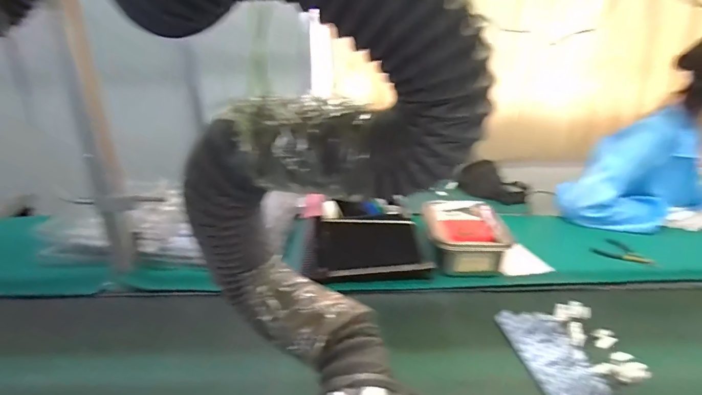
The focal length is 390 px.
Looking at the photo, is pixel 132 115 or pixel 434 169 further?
pixel 132 115

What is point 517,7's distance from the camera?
2181mm

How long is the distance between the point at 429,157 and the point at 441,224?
603 mm

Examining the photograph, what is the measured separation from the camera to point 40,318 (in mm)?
961

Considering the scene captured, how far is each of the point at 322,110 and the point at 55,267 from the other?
1029 millimetres

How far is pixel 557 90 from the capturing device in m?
2.342

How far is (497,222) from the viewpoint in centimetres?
89.1

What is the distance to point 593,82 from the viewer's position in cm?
224.7

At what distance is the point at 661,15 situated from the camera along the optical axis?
216.9 cm

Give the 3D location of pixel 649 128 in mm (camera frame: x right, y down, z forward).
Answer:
(785, -182, 1028)

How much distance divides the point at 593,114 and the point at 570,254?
5.846ft

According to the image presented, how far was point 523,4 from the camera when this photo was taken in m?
2.186

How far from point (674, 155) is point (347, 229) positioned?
92.2cm

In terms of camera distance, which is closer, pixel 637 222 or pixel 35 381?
pixel 35 381

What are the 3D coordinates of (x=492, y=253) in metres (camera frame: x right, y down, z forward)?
(0.304, 0.120, 0.836)

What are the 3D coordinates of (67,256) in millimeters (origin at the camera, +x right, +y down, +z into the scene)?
(-726, 150, 1001)

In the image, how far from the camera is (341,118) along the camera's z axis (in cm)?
30.7

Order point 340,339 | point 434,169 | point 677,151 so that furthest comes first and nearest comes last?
point 677,151 > point 340,339 > point 434,169

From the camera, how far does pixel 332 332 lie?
415mm

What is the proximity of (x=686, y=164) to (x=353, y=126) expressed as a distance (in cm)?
117.2

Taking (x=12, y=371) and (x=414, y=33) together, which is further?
(x=12, y=371)

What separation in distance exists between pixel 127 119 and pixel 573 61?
7.608 feet

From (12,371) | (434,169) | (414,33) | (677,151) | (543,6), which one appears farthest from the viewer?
(543,6)
